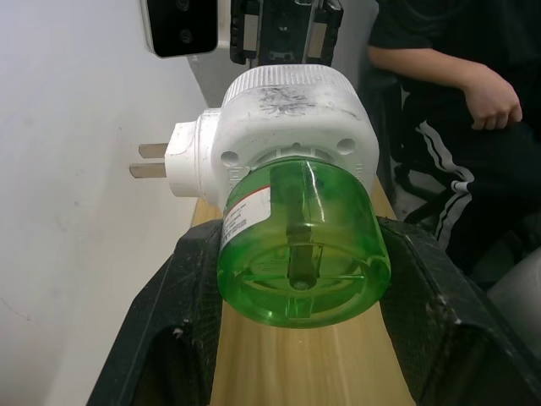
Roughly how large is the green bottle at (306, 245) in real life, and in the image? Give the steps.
True size ≈ 4.6 cm
Endpoints: (298, 327), (315, 159)
Size in pixels = √((315 − 298)² + (327 − 159)²) = 169 px
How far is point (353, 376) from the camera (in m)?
0.293
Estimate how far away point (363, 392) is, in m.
0.280
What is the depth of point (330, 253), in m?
0.072
